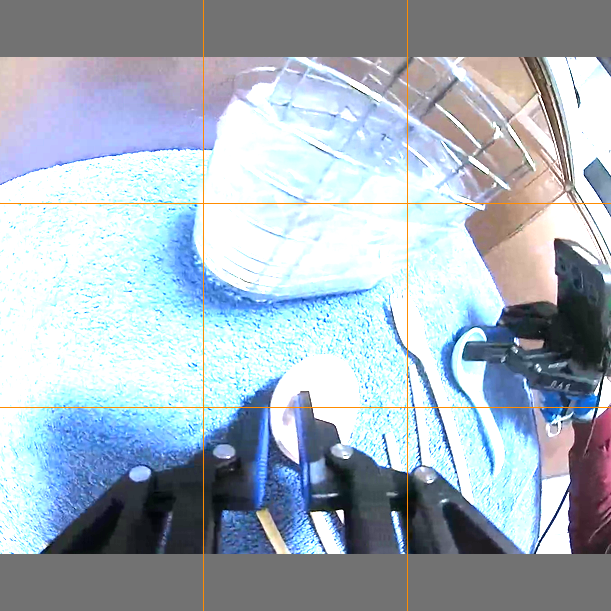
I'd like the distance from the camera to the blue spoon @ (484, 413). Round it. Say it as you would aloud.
eighteen centimetres
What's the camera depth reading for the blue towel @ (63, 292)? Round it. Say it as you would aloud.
ten centimetres
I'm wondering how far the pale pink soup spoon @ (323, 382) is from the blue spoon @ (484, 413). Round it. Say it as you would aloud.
seventeen centimetres
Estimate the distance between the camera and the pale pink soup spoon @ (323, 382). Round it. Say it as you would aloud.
twelve centimetres
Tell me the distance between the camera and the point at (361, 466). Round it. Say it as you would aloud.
seven centimetres
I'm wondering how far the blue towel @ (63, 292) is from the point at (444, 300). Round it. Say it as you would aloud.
twenty-eight centimetres
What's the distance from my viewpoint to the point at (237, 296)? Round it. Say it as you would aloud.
fourteen centimetres
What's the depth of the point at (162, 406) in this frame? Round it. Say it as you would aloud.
ten centimetres
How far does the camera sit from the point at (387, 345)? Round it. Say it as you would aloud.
seventeen centimetres
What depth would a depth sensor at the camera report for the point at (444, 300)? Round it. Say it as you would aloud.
twenty-three centimetres
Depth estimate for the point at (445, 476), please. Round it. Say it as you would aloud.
fifteen centimetres
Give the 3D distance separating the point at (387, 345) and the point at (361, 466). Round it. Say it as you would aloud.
eleven centimetres
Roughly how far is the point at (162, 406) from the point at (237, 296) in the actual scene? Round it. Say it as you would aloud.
seven centimetres
